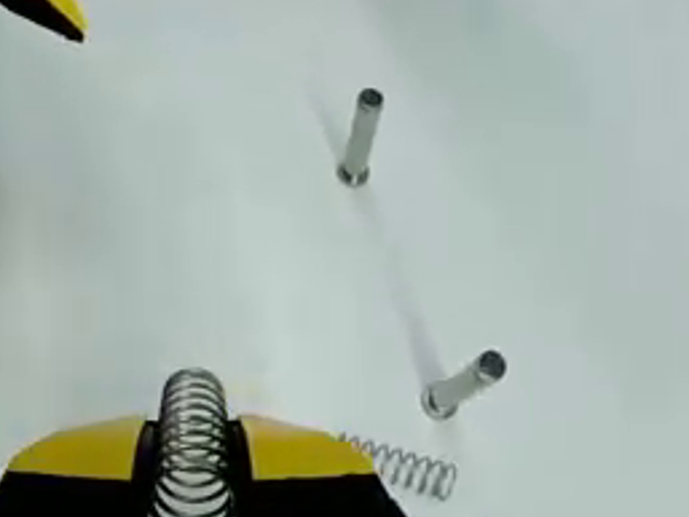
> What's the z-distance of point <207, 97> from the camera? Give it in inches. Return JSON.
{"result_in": 11.9}
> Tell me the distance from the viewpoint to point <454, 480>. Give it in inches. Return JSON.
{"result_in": 9.1}
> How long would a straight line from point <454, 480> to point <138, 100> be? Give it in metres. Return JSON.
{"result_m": 0.256}
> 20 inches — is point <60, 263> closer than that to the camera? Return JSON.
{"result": true}
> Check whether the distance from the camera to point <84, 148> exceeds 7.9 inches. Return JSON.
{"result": true}
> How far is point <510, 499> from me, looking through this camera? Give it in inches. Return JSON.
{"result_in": 9.1}
